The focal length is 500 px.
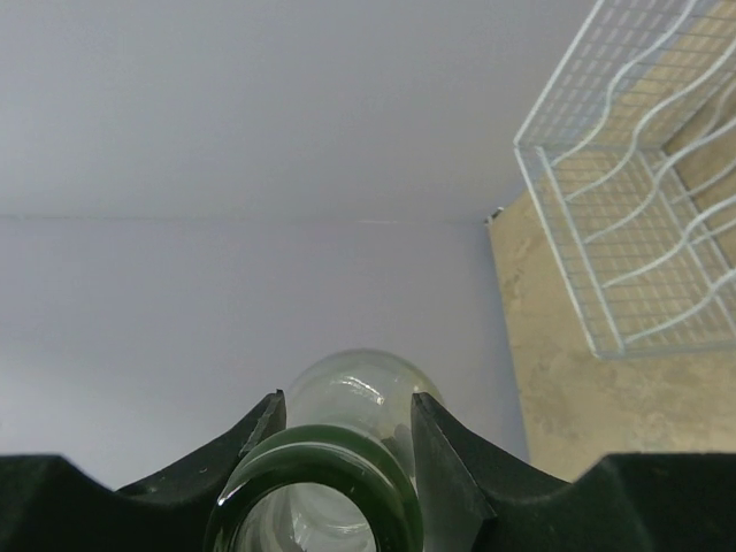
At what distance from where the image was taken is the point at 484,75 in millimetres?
495

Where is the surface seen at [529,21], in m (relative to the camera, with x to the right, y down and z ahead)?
(0.139, -0.220, 0.434)

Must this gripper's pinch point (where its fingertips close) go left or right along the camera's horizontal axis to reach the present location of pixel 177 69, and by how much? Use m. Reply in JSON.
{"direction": "left", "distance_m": 0.169}

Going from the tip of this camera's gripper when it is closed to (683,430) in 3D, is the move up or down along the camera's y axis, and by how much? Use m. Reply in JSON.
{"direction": "down", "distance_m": 0.101}

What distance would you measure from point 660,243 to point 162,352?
59.7cm

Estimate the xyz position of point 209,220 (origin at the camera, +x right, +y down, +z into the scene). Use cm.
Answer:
(-23.8, -8.4, 74.3)

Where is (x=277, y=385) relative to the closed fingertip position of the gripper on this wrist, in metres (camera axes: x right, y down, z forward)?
(-0.121, 0.116, 0.548)

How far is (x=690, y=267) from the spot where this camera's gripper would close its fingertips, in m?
0.36

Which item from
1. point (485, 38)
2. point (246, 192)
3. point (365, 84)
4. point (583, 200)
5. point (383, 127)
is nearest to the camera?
point (583, 200)

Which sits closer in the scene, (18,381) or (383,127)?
(383,127)

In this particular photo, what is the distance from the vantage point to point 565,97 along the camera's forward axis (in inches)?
15.28

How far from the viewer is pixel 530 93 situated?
52.7cm

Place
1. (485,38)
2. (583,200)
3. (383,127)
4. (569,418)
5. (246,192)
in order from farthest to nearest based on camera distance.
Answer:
(246,192) > (569,418) > (383,127) > (485,38) > (583,200)

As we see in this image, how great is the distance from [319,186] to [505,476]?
62.4 cm

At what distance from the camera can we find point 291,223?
77.0 cm

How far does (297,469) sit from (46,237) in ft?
2.34

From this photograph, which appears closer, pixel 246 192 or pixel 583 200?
pixel 583 200

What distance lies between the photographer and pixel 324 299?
0.75 metres

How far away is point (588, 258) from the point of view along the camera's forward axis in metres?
0.38

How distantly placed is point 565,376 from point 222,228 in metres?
0.52

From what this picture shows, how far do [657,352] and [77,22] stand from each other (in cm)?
50.7

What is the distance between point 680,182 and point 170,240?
0.63m

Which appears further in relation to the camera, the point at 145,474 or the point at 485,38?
the point at 145,474

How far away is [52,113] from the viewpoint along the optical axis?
0.49 m

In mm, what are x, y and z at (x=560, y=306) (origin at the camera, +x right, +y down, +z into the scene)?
(239, 38, 625)

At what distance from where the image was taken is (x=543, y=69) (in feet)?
1.62

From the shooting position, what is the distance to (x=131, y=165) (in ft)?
1.94
